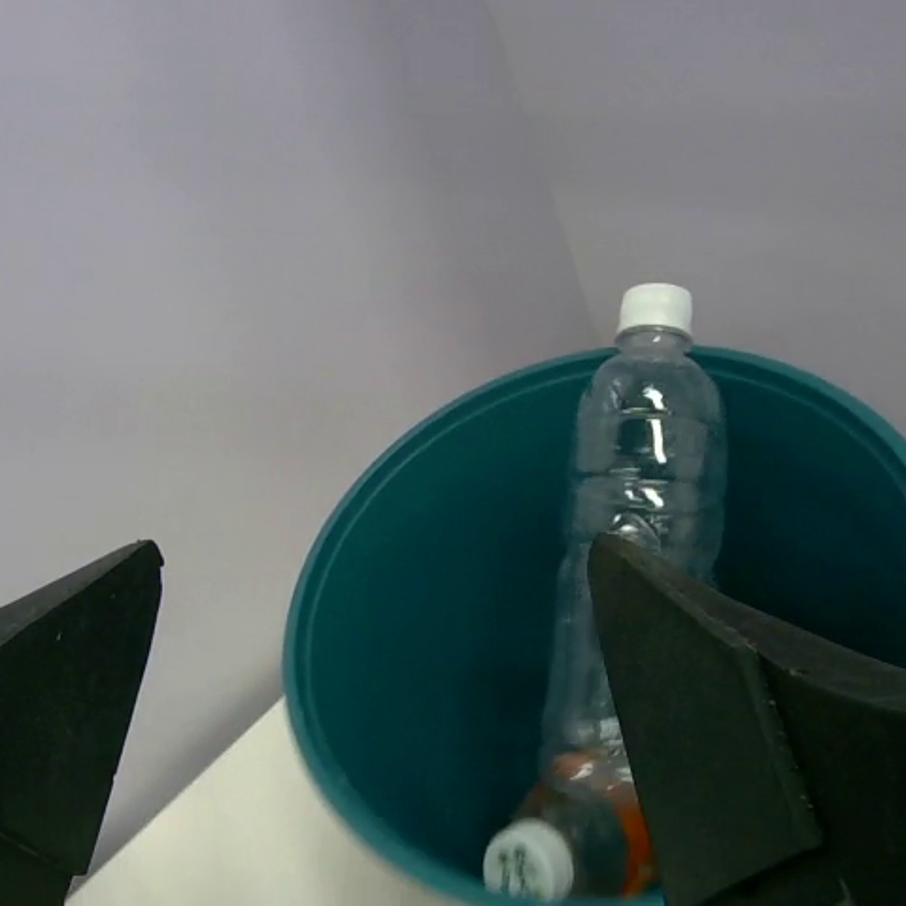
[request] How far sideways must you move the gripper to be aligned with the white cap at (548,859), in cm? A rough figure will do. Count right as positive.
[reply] 5
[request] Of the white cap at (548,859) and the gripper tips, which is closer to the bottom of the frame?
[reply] the white cap at (548,859)
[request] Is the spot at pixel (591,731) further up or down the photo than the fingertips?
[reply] down
